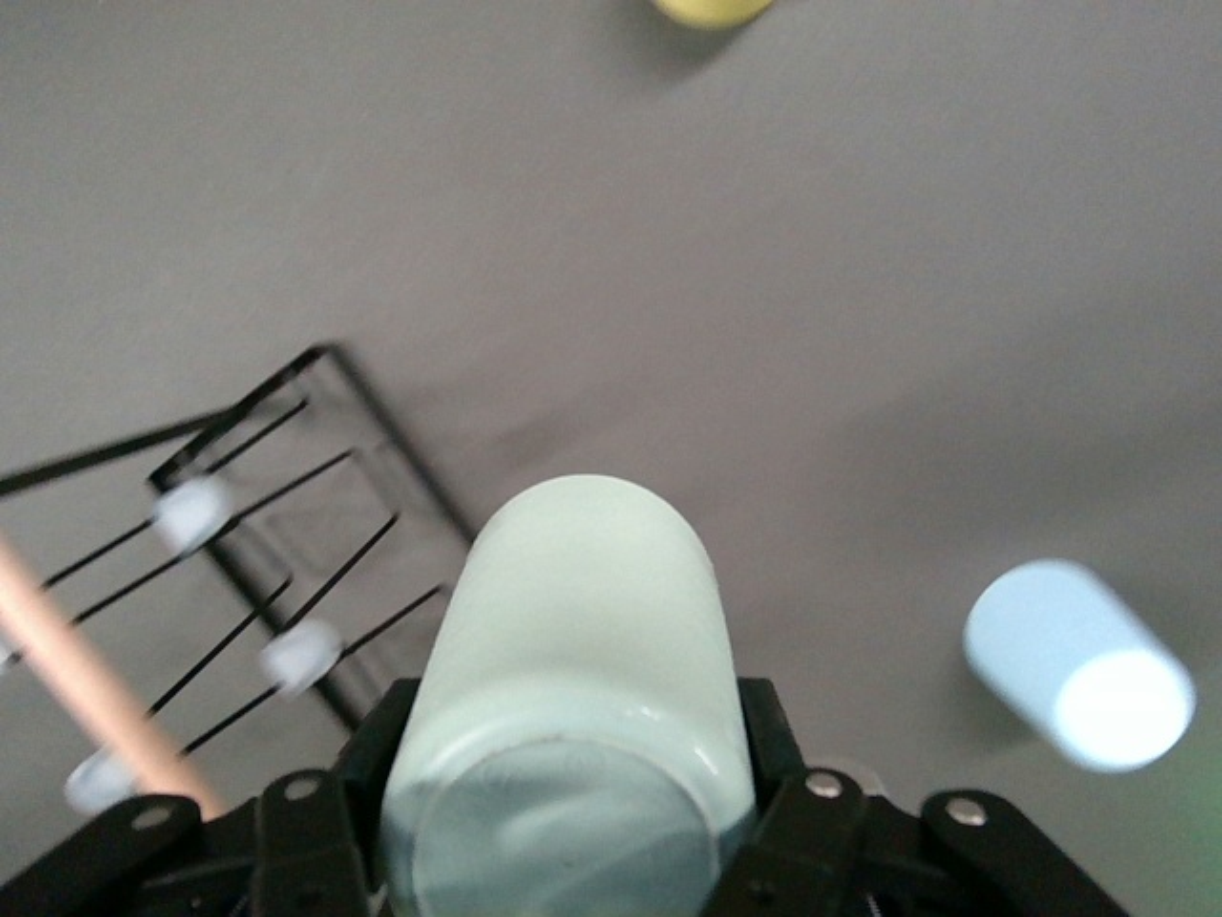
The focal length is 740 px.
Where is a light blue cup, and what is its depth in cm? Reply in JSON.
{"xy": [1077, 663], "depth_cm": 31.8}
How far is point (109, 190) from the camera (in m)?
0.376
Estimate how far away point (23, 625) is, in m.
0.234
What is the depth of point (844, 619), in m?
0.405
